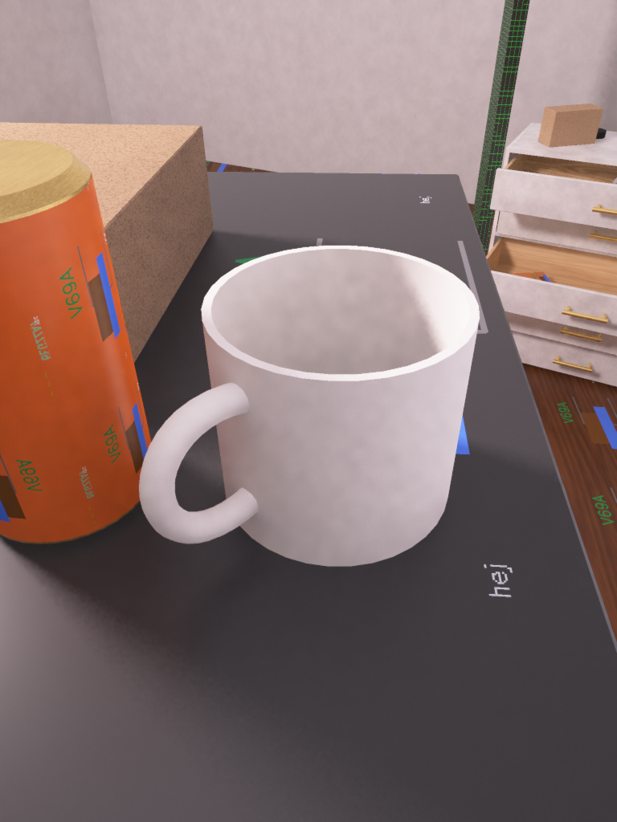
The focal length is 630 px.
- Tell me how far into the scene the spot at 308,278 sits, measured from the camera. I need it in centimetres.
- 24.0 centimetres
- the depth at the mug at 320,432? I need it in centimetres.
- 17.9 centimetres
- Who is nearer to the camera, the spot at 410,513 or the spot at 408,187?
- the spot at 410,513
- Between the spot at 304,323 and the spot at 53,370, which is further from where the shot was taken?
- the spot at 304,323
- How far away from the viewer does the spot at 81,345 sit? I need it in centimetres.
- 18.6 centimetres
- The spot at 12,684 — depth? I need it in centimetres.
- 18.4 centimetres
